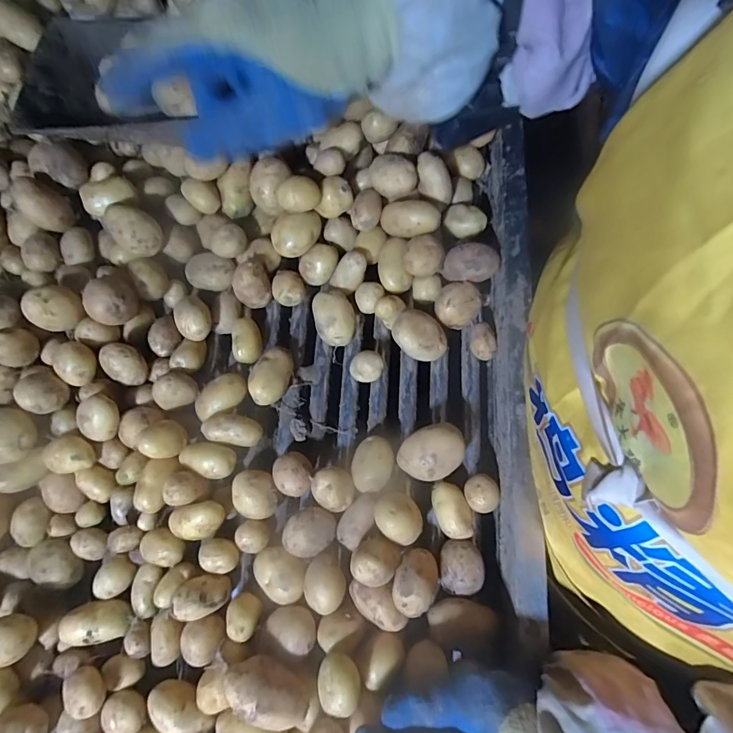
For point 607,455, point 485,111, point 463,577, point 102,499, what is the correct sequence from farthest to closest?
point 102,499 → point 463,577 → point 485,111 → point 607,455

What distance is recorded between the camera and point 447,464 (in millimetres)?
386

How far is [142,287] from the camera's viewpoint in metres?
0.435

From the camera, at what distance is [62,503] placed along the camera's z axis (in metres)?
0.408

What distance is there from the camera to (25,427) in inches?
15.55

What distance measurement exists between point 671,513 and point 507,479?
206 mm

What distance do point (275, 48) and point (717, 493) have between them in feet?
0.924

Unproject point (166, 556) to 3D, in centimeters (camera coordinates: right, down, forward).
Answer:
(-18.0, 17.1, 38.8)

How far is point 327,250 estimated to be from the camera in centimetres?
45.6

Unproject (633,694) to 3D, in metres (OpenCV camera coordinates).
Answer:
(0.162, 0.199, 0.262)

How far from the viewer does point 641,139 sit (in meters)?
0.156

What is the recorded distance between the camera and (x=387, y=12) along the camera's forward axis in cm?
23.9

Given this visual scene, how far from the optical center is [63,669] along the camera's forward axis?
368 millimetres

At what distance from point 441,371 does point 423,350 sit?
0.132 ft

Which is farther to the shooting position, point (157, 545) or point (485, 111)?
point (157, 545)

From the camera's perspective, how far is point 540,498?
1.111 ft

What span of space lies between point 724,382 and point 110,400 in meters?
0.444

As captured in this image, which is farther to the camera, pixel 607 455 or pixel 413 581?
pixel 413 581

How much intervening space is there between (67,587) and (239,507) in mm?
172

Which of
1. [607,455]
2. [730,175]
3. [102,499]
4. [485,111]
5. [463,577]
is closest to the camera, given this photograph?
[730,175]

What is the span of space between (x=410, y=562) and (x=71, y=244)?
18.06 inches

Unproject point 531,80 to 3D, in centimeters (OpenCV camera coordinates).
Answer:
(10.7, -18.7, 28.1)

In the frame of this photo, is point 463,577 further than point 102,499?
No
